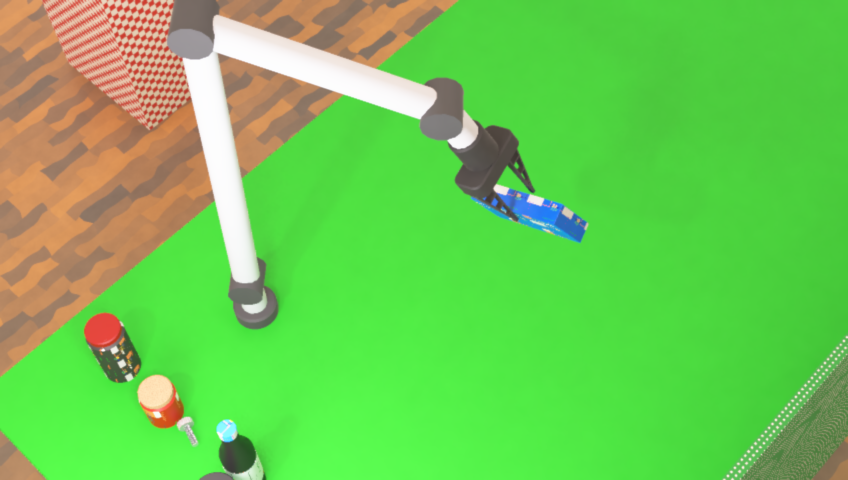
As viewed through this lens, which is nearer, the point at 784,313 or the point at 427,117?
the point at 427,117

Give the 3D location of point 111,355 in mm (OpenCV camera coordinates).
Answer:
(-554, 205, 2205)

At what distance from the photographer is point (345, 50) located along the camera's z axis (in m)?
3.68

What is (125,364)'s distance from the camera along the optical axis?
2250mm

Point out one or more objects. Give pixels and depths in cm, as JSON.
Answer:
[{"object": "bottle", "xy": [238, 454], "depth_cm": 203.5}, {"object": "bolt", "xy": [187, 427], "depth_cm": 222.6}]

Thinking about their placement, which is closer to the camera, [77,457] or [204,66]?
[204,66]

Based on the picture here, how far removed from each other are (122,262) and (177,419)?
116.5 centimetres

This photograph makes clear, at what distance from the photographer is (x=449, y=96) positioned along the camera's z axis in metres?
1.81

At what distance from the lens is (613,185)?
2.49 metres

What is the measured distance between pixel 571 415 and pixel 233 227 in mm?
687

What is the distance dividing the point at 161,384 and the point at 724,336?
1025mm

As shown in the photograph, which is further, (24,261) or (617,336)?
(24,261)

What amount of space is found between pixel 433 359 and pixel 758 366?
59.1 cm

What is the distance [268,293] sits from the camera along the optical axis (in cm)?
235.0

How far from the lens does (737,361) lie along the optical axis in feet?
7.44

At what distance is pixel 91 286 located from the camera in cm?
327.8

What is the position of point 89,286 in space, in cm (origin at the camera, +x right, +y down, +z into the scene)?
(-88.1, 12.2, 327.8)

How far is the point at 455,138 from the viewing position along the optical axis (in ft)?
6.08
